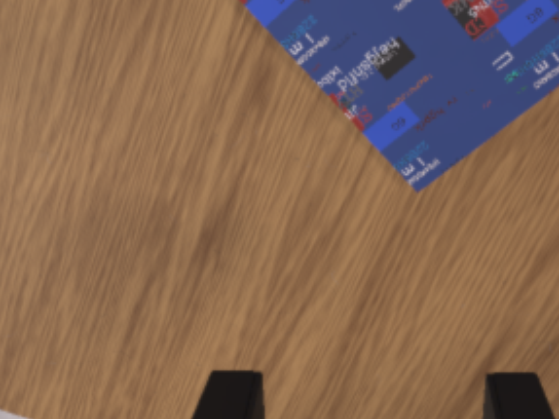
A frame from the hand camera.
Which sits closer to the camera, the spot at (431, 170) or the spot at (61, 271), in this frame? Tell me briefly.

The spot at (431, 170) is in front.

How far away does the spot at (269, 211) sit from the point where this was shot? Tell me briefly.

It's about 37.3 cm away.

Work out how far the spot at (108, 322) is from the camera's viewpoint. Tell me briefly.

The camera is 41.5 cm from the spot at (108, 322).

